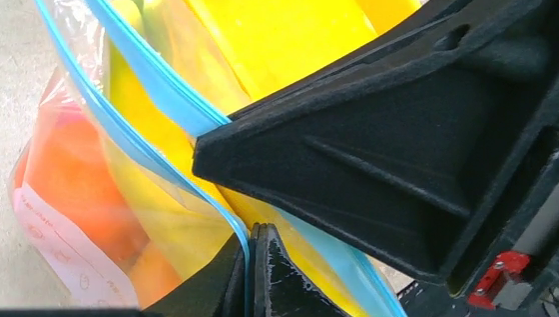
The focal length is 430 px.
[request] Pick the farther one: point [276, 73] or point [525, 144].
[reply] point [276, 73]
[request] Pick the farther one: point [441, 298] or point [158, 80].
[reply] point [441, 298]
[request] Determine whether point [417, 128] is located at a distance greater than 8 cm from the camera.
[reply] yep
[request] What distance is point [494, 205] from the camera at (centimeters)? Round it. Digits only.
[reply] 11
[request] Checking: how far is point [403, 232] from my camera right now (centimeters)? Round it. Digits only.
[reply] 13
[request] What is the true 3D distance from point [276, 73] to point [494, 205] (centimeters)? Round it. Digits only.
[reply] 33
